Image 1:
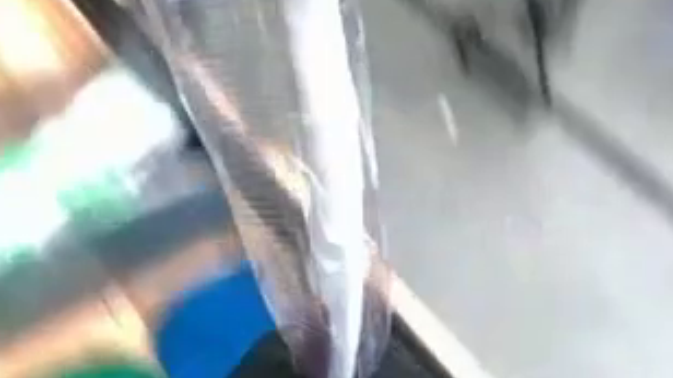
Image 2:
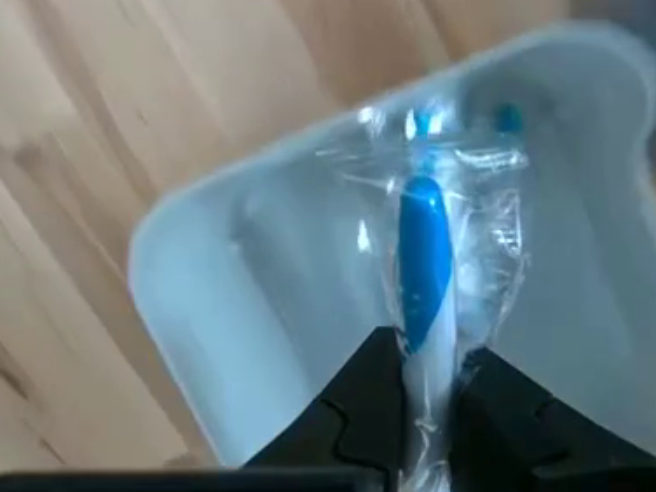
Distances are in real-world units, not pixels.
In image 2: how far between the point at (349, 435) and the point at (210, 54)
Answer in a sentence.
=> Measured point to point, the point at (349, 435) and the point at (210, 54) are 0.6ft apart.
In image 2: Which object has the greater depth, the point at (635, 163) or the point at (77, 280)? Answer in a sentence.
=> When the point at (635, 163) and the point at (77, 280) are compared by camera distance, the farther is the point at (77, 280).
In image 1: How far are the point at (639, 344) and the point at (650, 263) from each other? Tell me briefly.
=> The point at (639, 344) and the point at (650, 263) are 0.8ft apart.
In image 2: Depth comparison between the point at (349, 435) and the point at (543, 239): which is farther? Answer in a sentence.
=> Of the point at (349, 435) and the point at (543, 239), the more distant from the viewpoint is the point at (543, 239).
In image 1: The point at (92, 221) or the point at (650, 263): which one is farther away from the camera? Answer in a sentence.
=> Between the point at (92, 221) and the point at (650, 263), the more distant from the lens is the point at (650, 263).
